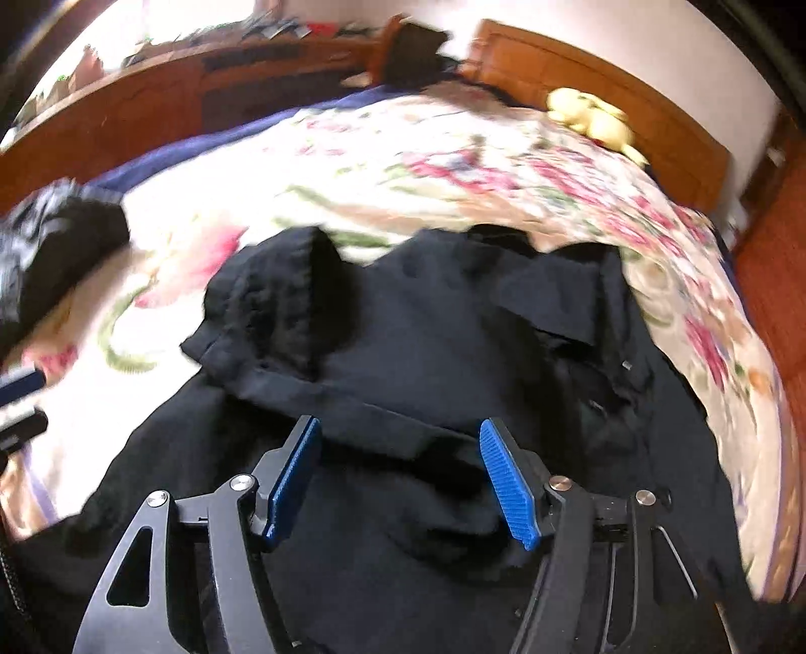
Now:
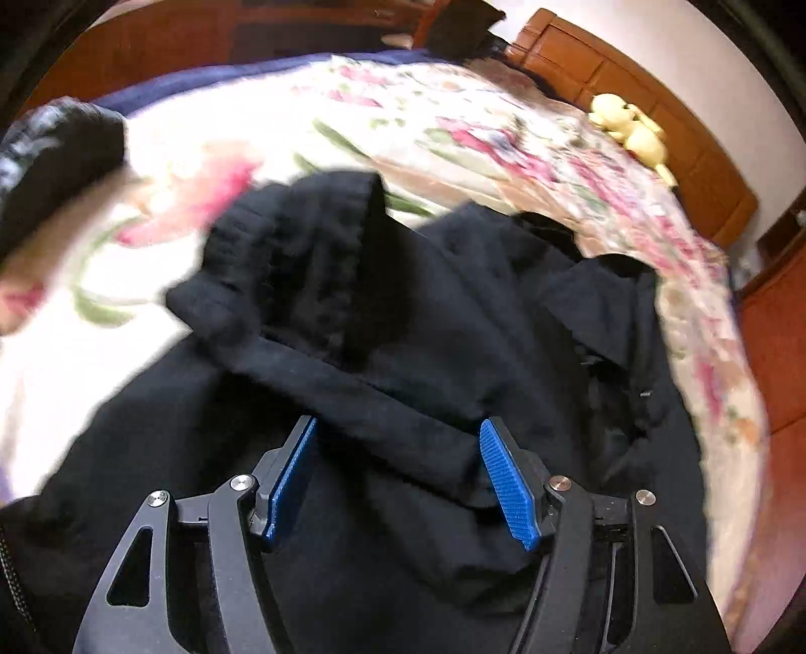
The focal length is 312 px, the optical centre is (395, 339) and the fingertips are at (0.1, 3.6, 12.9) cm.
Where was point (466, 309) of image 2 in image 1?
[426, 321]
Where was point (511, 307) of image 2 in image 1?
[468, 313]
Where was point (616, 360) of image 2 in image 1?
[583, 339]
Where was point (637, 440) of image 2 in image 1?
[622, 409]
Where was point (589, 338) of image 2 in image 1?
[551, 324]
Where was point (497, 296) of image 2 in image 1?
[455, 305]
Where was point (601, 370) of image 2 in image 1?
[567, 351]
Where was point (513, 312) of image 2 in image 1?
[471, 317]
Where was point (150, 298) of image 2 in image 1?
[168, 348]
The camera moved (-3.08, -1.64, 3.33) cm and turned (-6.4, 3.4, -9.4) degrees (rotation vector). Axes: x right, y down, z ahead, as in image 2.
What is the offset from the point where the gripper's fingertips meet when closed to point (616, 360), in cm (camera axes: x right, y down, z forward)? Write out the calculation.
In image 1: (583, 339)
Lens distortion: too large to triangulate
Depth ≈ 18.4 cm
Right of the camera ≈ 16.1 cm
Down from the camera ≈ 1.5 cm
Offset = (right, down, depth) - fingertips = (16.1, 1.5, 18.4) - (0.1, 3.6, 12.9) = (16.0, -2.1, 5.5) cm
Between the fingers? no
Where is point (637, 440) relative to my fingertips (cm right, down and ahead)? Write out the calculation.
In image 1: (622, 409)
Lens distortion: too large to triangulate
Depth ≈ 17.3 cm
Right of the camera ≈ 18.4 cm
Down from the camera ≈ 7.7 cm
Offset = (right, down, depth) - fingertips = (18.4, 7.7, 17.3) - (0.1, 3.6, 12.9) = (18.3, 4.1, 4.4) cm
Between the fingers? no
